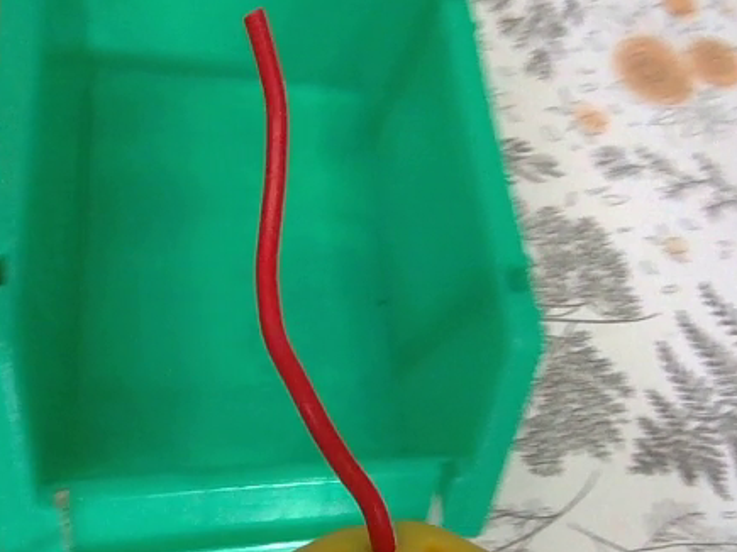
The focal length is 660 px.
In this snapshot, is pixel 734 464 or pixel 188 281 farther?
pixel 734 464

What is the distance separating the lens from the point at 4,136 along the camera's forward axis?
137 mm

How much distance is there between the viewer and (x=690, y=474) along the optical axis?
0.769ft

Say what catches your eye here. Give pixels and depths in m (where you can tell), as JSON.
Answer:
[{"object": "green bin", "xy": [249, 508], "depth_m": 0.155}, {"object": "single red wire", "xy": [275, 239]}]

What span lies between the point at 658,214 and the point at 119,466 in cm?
23.0

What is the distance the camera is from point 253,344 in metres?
0.212

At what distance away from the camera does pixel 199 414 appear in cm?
19.9

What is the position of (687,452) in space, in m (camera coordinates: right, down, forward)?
(0.117, 0.065, 0.238)

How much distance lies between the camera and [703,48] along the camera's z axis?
33.2 cm

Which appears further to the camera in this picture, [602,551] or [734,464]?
[734,464]

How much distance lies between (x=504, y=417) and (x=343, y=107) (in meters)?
0.147

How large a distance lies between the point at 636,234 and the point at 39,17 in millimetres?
225

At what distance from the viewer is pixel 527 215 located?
10.35 inches

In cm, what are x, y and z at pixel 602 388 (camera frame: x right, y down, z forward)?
(8.6, 4.1, 24.0)

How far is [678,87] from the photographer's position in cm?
31.6

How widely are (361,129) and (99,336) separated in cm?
12.1

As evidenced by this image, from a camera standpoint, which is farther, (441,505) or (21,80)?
(441,505)

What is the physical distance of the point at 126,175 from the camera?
0.732 feet
